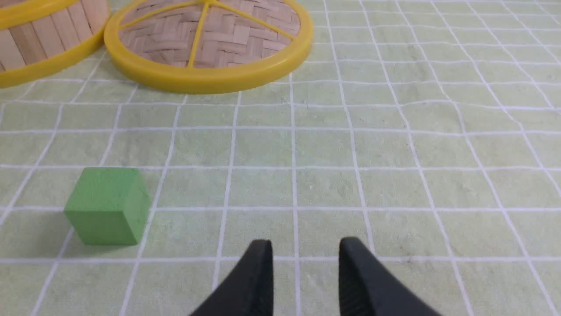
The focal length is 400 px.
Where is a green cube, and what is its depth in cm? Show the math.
Location: (108, 205)
Edges: (65, 206), (149, 206)
Span in the image = 149 - 65 = 84 px
True span ~ 5.0 cm
Distance from the camera = focal length * true span / span in the image = 400 * 5.0 / 84 = 23.8 cm
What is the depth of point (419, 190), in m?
0.28
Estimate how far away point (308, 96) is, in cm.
36.4
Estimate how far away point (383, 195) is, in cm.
28.0
